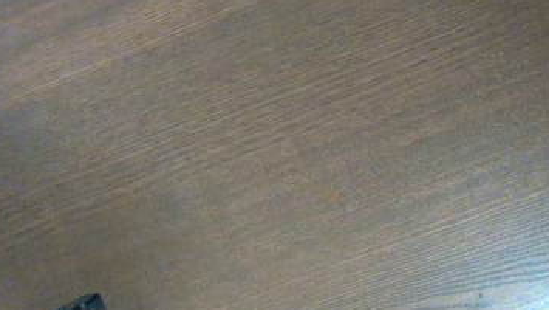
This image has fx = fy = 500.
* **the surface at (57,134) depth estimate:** 16.3 inches
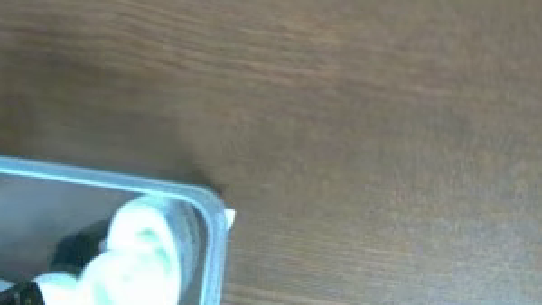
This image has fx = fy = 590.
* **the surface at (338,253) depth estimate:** 15.4 inches
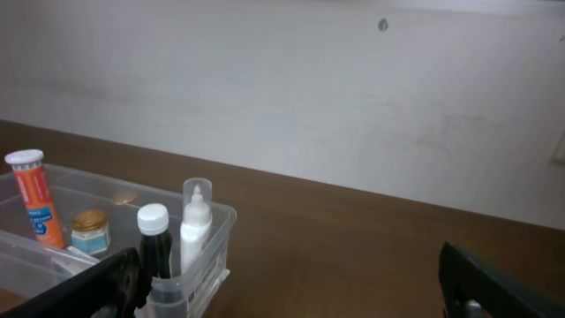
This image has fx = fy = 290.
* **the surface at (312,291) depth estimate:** 14.4 inches
